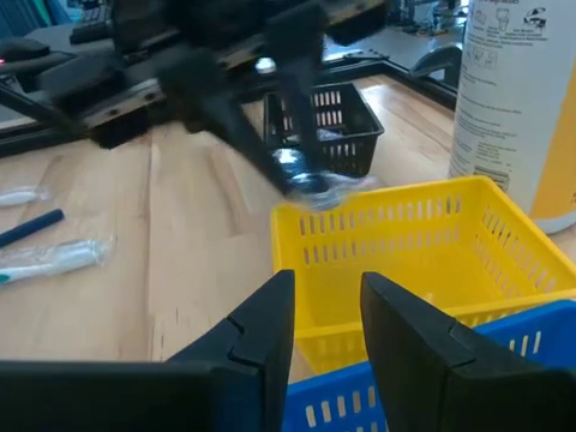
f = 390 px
The surface at (467, 145) is how far from the surface at (66, 35) (meters)?
Answer: ~1.053 m
Determine the additional camera distance of the surface at (142, 205) over the surface at (492, 54). Give it in meters.
Answer: ~0.165 m
How much distance separates the camera from the surface at (189, 228) (meters)?
Answer: ~0.364 m
How far off is the surface at (467, 145) from whoever took this picture (meters)?
Answer: ~0.289 m
depth from camera for the surface at (66, 35)
Give it in meters.
Answer: ~0.981 m
